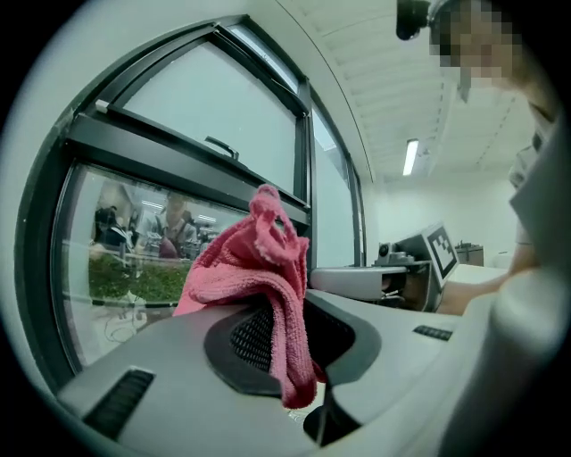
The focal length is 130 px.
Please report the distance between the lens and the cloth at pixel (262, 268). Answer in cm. 8.8 centimeters.
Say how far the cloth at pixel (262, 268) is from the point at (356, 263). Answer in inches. 92.5 inches.
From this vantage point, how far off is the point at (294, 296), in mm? 85 millimeters.
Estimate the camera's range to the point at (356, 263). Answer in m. 2.045 meters.
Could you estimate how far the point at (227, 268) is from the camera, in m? 0.086 meters.
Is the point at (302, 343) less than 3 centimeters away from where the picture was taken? No.
